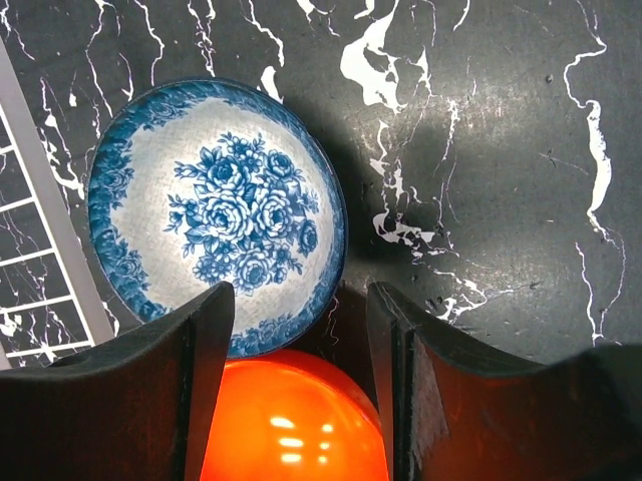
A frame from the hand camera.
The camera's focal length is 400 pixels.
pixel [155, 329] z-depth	9.4 cm
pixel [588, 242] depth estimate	18.2 cm
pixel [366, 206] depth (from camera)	20.3 cm
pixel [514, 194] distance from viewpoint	18.5 cm
